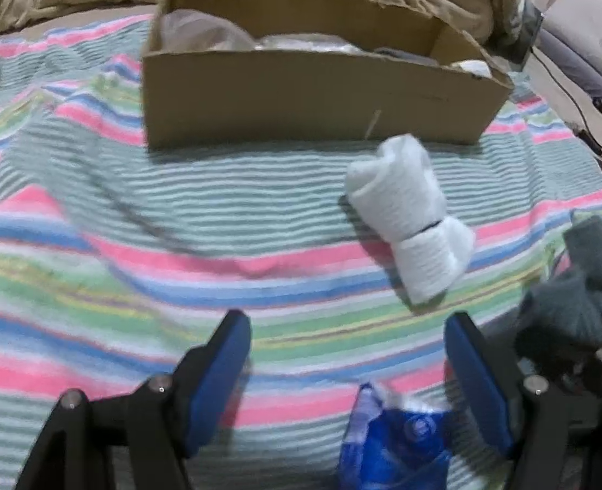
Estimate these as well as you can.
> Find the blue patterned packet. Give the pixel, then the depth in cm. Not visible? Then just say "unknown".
(394,458), 13.0cm
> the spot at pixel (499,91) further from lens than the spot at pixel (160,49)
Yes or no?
Yes
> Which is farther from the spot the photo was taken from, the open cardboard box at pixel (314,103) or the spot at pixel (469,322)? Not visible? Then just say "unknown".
open cardboard box at pixel (314,103)
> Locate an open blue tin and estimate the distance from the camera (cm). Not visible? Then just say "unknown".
unknown
